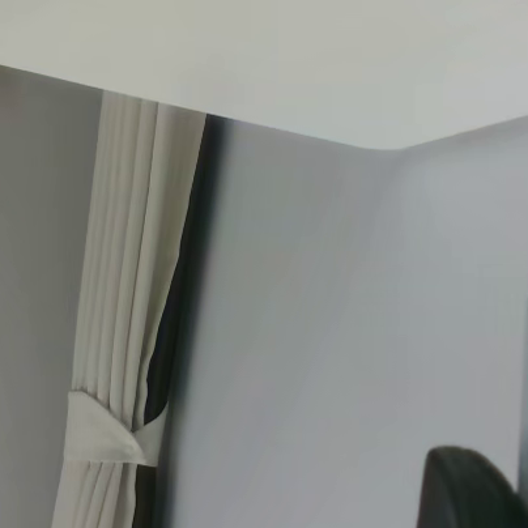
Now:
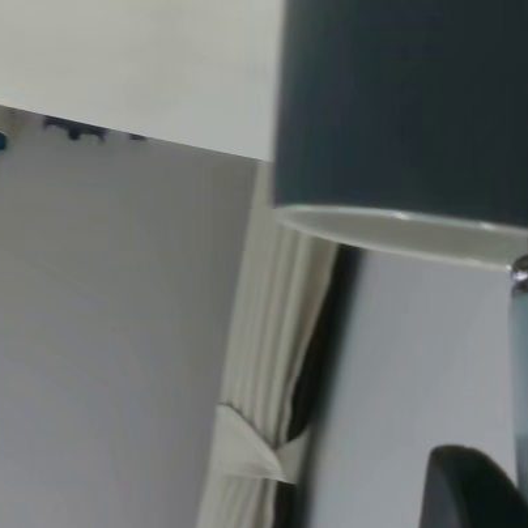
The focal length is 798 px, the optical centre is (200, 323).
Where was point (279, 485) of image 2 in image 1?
[139, 469]
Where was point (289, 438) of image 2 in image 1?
[147, 420]
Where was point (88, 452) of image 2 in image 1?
out of view
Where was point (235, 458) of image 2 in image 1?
[91, 444]
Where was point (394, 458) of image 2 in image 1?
[259, 419]
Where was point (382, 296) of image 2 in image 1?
[236, 261]
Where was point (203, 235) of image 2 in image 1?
[42, 217]
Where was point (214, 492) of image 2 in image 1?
[70, 482]
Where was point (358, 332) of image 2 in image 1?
[213, 302]
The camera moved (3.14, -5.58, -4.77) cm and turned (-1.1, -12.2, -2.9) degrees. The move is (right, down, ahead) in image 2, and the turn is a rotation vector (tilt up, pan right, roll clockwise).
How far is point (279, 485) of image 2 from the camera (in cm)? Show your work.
In image 1: (139, 469)
Lens distortion: small
With the camera's turn undone = (139, 469) rotated by (1.1, 12.2, 2.9) degrees = (303, 455)
Disparity in y = 455 - 485 = -30 px
Pixels from centre = 455 - 323 = 132 px
Depth = (focal length · move down - pixels from centre · move ahead) / disparity = (798 · (-5.58) - 132 · (-4.77)) / (-30) = (-4452.84 - (-629.64)) / (-30) = -3823.2 / (-30) = 127.4 cm
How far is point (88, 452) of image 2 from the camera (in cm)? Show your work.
In image 1: out of view, so can't triangulate
Estimated depth ≈ 145.0 cm
